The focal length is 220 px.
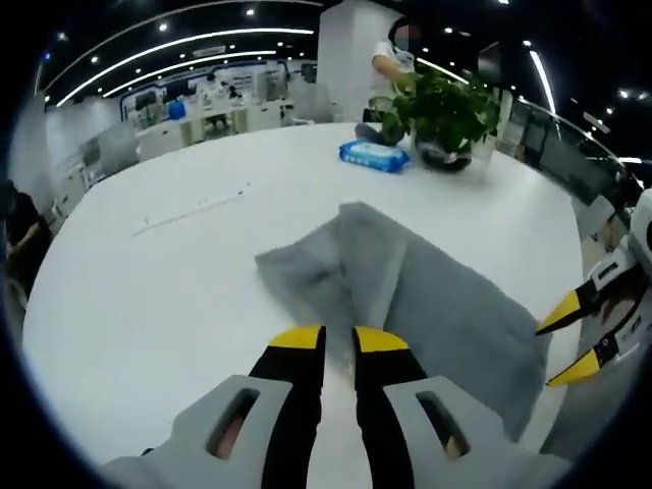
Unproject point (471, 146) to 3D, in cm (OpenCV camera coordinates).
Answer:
(39.5, -26.7, 49.1)

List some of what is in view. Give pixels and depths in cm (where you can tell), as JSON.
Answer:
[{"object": "grey towel", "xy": [428, 295]}, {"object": "white table", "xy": [143, 306]}, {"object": "person", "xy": [392, 61]}, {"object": "blue wipes pack", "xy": [374, 155], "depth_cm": 50.7}, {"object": "potted plant", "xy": [444, 112], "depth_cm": 44.1}]

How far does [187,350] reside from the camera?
6.49 inches

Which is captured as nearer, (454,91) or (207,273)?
(207,273)

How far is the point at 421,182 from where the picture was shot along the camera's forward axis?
1.590 ft

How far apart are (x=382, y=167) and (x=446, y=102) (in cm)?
26.3

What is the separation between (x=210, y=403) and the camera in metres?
0.049

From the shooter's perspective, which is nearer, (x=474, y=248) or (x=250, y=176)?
(x=474, y=248)

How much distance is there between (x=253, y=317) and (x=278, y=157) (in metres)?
0.472

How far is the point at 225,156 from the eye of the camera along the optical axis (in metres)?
0.568

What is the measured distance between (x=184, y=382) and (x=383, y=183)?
0.486 metres

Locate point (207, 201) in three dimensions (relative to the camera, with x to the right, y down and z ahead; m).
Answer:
(-0.250, -0.074, 0.371)

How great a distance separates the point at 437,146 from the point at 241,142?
2.171 feet

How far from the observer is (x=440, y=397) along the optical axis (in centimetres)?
5.1

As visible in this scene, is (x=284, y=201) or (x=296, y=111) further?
(x=296, y=111)

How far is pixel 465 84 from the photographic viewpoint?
0.397m

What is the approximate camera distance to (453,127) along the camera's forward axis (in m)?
0.440

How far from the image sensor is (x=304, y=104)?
2.118 m
